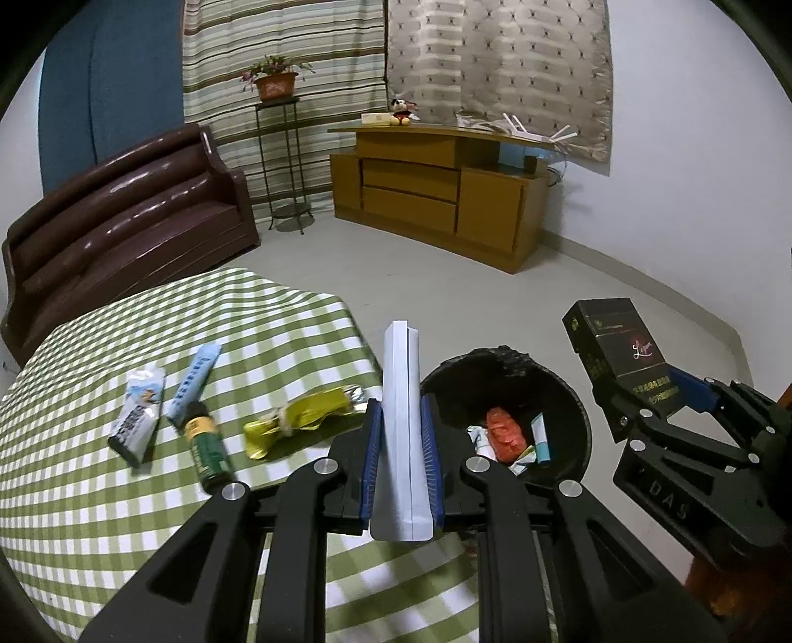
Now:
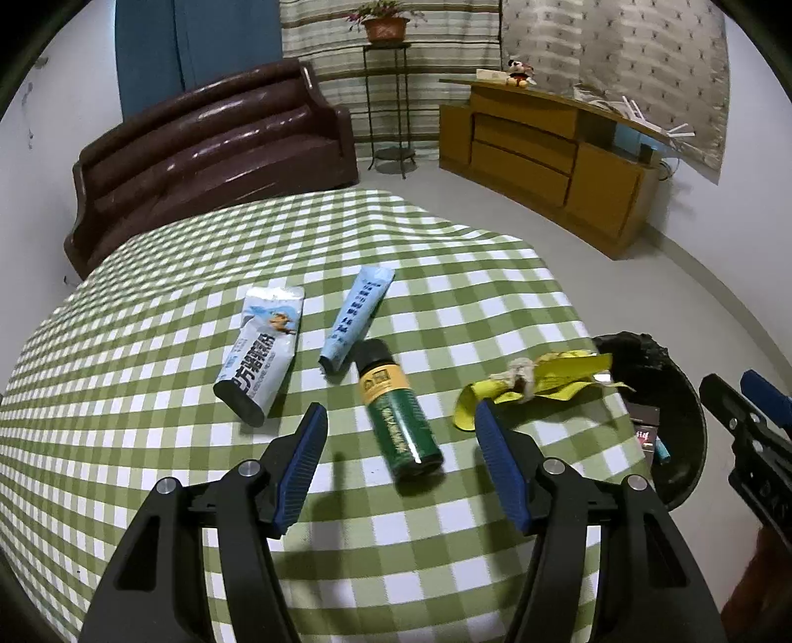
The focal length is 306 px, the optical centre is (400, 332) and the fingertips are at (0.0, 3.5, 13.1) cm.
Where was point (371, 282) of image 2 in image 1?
[204, 358]
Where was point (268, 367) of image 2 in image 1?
[138, 427]
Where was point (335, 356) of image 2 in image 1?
[175, 416]
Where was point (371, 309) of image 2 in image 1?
[202, 379]
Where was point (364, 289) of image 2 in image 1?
[197, 364]
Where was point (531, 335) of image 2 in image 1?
[312, 380]
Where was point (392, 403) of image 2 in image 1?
[197, 442]
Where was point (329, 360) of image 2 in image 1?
[172, 419]
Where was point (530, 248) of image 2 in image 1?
[339, 300]
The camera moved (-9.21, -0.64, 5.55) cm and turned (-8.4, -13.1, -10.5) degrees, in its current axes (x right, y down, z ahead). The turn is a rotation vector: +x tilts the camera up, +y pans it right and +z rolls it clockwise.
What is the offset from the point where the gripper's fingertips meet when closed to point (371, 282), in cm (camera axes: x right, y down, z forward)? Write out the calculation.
Match in image 1: (204, 358)
Lens distortion: too large to triangulate
Depth ≈ 19.4 cm
Right of the camera = (x - centre x) * depth / focal length = (371 - 400) * 19.4 / 306 = -1.8 cm
Down from the camera = (y - centre y) * depth / focal length = (282 - 332) * 19.4 / 306 = -3.2 cm
From the fingertips = (right, down, depth) - fingertips = (-1.8, -3.2, 19.4) - (0.0, 3.5, 13.1) = (-1.8, -6.7, 6.3) cm
Between the fingers? no
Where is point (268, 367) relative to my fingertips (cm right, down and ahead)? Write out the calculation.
Match in image 1: (138, 427)
Lens distortion: too large to triangulate
Depth ≈ 14.3 cm
Right of the camera ≈ -6.6 cm
Down from the camera ≈ 1.8 cm
From the fingertips = (right, down, depth) - fingertips = (-6.6, 1.8, 14.3) - (0.0, 3.5, 13.1) = (-6.6, -1.7, 1.2) cm
Between the fingers? no
